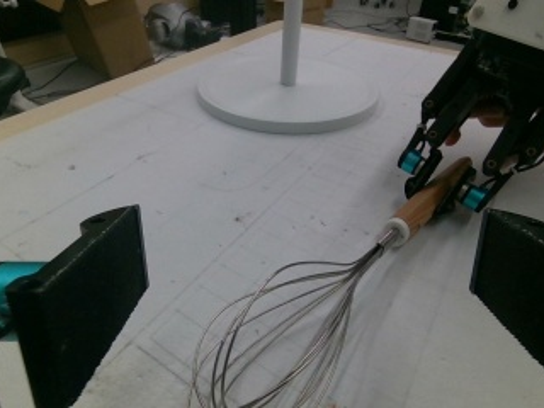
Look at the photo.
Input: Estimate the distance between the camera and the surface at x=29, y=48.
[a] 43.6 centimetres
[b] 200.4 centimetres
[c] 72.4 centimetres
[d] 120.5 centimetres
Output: b
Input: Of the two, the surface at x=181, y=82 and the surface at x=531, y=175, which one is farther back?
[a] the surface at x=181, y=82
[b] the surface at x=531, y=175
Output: a
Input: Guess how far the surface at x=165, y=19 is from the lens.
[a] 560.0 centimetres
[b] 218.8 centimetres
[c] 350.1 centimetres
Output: b
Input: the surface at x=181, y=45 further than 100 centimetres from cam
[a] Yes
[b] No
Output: a
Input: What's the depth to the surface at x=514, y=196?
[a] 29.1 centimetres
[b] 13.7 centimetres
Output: a
